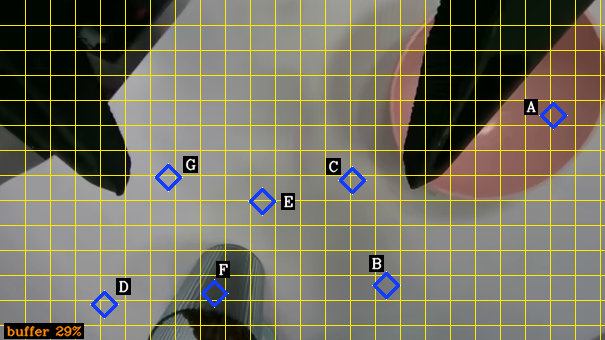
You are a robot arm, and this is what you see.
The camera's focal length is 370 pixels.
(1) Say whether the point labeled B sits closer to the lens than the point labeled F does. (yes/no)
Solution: no
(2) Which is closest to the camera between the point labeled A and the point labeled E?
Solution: point labeled A
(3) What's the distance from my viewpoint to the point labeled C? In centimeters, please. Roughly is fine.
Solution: 34
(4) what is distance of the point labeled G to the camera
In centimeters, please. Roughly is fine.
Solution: 34
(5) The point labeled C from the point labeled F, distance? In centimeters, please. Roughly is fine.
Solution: 15
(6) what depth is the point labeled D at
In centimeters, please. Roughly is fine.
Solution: 38
